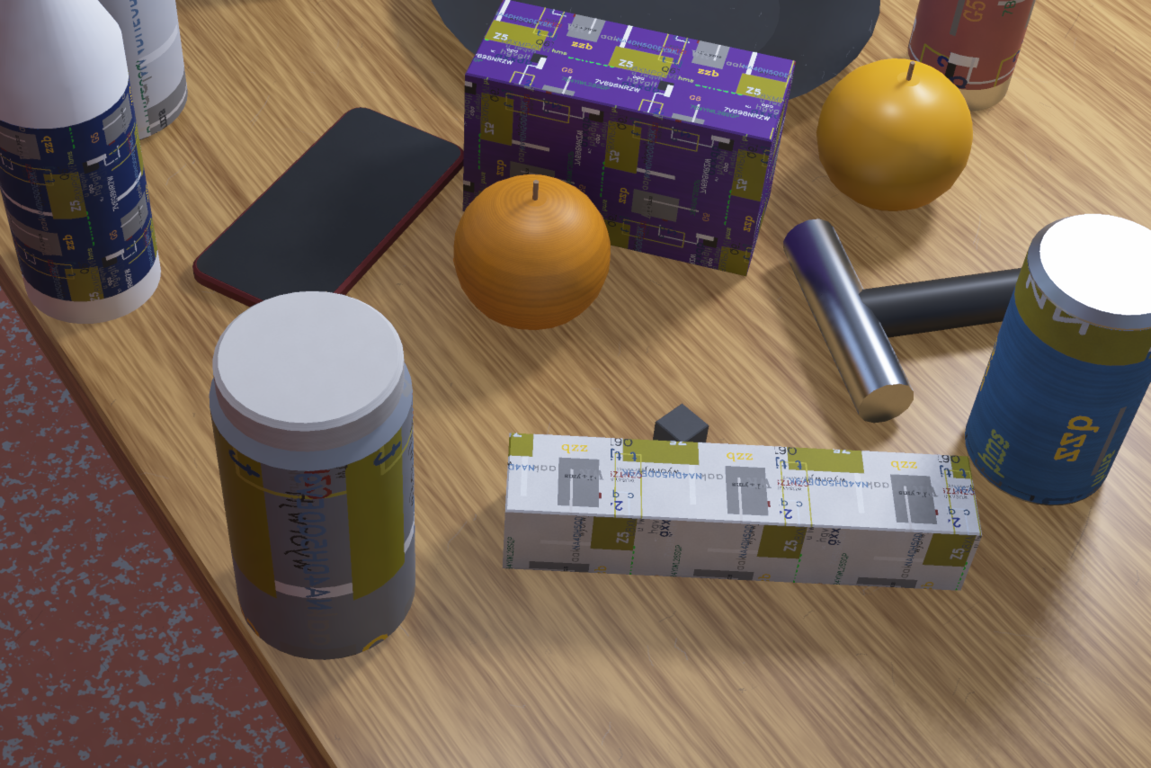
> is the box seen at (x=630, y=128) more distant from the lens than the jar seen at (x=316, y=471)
Yes.
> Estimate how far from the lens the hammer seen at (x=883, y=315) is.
Approx. 32.2 inches.
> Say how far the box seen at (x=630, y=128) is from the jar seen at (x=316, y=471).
Approx. 11.0 inches.
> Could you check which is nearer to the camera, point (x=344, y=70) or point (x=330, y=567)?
Point (x=330, y=567).
